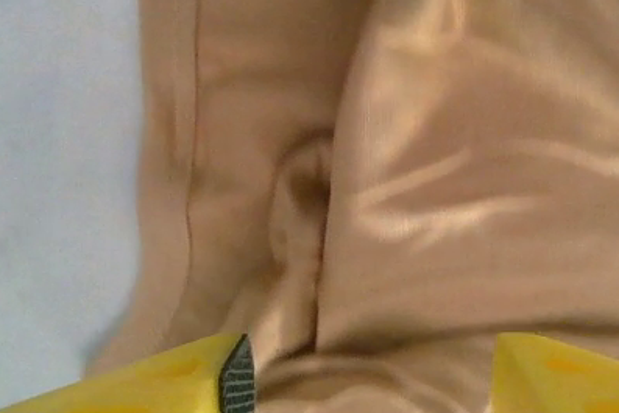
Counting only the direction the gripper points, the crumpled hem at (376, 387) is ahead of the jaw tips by 0.05m.
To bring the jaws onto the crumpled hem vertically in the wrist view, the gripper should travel 0.06m down.
